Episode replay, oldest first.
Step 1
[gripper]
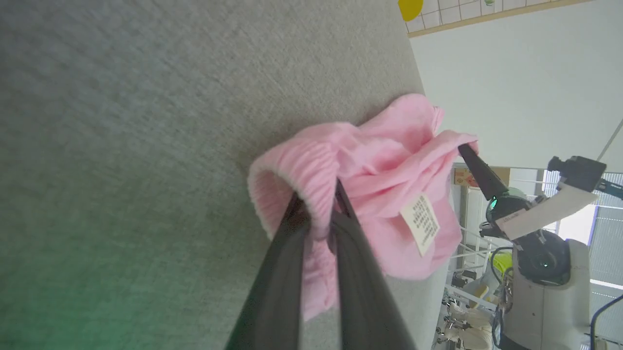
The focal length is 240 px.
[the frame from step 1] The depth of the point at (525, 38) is 77 cm.
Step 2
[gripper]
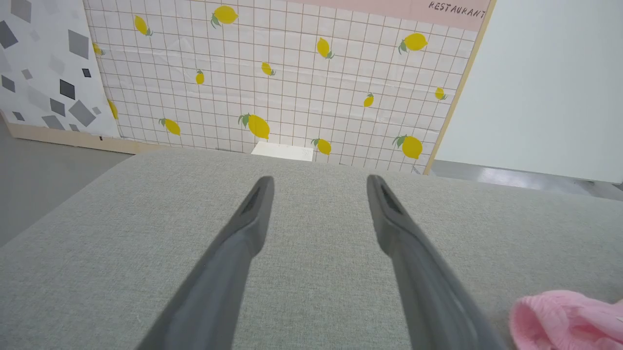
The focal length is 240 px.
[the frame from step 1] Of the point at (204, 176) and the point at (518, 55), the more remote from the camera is the point at (518, 55).
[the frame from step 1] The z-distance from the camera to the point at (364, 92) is 16 cm.
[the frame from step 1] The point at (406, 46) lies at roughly 22 cm from the camera.
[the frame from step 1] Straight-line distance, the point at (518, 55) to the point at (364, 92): 106 cm.
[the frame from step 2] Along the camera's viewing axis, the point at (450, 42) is 72 cm out.
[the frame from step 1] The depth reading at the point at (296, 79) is 11 cm.
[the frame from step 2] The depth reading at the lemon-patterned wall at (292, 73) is 80 cm.
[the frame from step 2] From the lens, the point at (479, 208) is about 34 cm away.
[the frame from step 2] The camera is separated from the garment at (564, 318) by 15 cm.
